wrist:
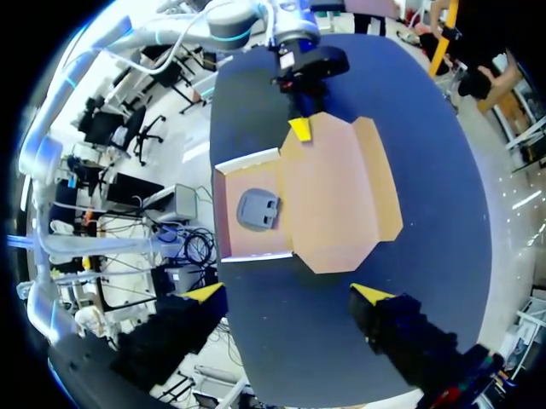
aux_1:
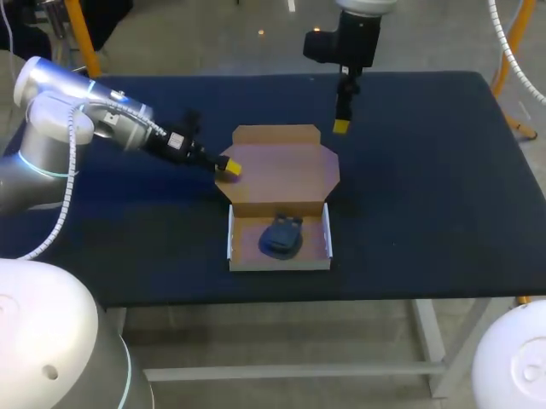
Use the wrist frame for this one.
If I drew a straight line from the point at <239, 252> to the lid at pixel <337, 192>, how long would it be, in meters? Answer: 0.225
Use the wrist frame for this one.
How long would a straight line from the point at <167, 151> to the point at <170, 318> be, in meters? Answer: 2.017
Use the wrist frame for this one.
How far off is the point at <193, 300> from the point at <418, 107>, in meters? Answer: 0.556
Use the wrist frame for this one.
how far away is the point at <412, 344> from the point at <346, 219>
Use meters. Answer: 0.226
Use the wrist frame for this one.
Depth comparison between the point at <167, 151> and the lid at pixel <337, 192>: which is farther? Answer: point at <167, 151>
